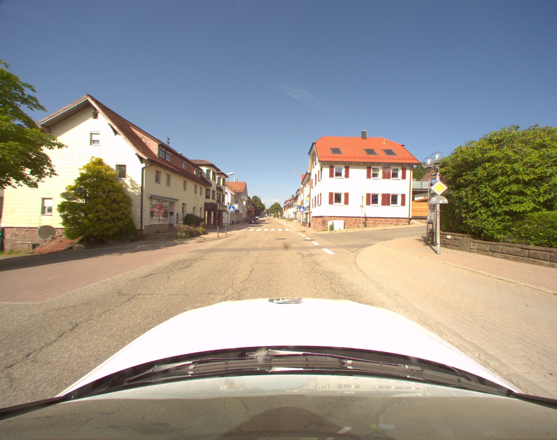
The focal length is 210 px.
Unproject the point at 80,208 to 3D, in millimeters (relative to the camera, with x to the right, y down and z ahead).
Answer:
(-13732, -716, 14139)

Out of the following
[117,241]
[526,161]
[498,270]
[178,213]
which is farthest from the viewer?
[178,213]

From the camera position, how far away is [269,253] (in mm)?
9084

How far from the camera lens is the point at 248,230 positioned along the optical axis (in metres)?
27.8

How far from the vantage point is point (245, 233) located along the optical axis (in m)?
21.8

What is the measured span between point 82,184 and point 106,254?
7432 mm

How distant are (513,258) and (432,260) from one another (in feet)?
7.98

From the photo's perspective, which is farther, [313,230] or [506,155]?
[313,230]

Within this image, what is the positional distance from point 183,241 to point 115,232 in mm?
5151

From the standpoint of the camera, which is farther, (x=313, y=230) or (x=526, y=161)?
(x=313, y=230)

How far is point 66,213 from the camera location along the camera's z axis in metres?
14.0

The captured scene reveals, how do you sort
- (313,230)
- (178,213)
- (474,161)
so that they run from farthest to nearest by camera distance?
(313,230), (178,213), (474,161)

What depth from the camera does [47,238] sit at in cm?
1501

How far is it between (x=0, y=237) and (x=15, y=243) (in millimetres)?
3080

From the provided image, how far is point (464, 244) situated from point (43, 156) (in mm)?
17408

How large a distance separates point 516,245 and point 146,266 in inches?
471

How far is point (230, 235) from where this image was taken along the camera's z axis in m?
19.5

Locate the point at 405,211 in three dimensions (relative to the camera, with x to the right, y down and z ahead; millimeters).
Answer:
(13211, -807, 22321)

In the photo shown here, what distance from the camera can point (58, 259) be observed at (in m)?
9.27

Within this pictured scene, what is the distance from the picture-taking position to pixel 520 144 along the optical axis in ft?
21.4

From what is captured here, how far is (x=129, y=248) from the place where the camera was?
1307cm

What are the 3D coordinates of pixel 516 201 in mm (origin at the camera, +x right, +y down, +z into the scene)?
(8129, -589, 7244)

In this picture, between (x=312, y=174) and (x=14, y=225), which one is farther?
(x=312, y=174)
